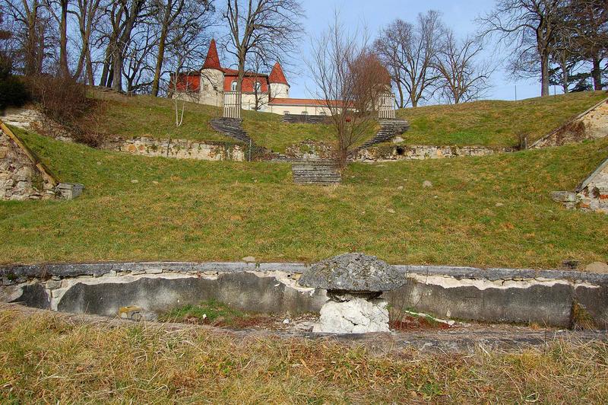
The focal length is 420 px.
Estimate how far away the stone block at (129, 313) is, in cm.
575.0
